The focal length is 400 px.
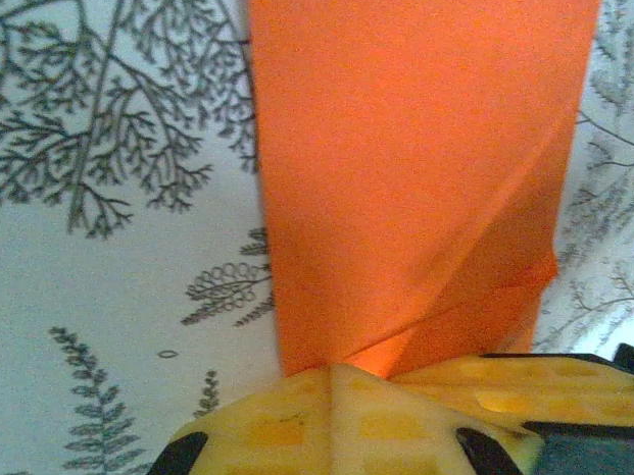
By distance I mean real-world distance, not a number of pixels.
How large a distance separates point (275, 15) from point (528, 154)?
7.9 cm

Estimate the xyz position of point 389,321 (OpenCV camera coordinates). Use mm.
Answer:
(18, 21, 99)

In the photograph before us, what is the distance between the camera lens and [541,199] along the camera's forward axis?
0.117 metres

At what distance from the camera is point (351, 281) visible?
0.089 metres

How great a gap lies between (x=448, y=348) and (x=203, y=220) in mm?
82

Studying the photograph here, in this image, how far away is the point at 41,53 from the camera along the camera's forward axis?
0.167ft

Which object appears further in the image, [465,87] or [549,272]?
[549,272]

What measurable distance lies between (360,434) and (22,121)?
0.065 m

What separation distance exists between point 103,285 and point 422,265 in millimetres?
70

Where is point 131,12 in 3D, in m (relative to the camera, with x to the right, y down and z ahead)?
(-0.025, -0.031, 0.054)

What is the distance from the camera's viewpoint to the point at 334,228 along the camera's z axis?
8.2 cm

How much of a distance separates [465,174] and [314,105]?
0.149ft

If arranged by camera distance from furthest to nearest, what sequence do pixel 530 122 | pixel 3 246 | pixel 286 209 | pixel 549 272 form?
pixel 549 272
pixel 530 122
pixel 286 209
pixel 3 246

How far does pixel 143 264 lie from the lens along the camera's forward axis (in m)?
0.065

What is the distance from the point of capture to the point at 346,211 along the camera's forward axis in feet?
0.270

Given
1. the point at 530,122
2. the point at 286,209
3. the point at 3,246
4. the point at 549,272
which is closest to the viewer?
the point at 3,246

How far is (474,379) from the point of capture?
0.106 m

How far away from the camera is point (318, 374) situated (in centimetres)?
8.4

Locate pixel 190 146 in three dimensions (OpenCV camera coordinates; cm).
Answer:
(-2.0, -1.4, 6.3)

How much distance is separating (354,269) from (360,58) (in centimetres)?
4.3

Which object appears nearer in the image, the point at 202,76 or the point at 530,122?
the point at 202,76

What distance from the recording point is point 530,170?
11.0cm

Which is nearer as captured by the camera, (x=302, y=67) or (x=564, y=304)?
(x=302, y=67)
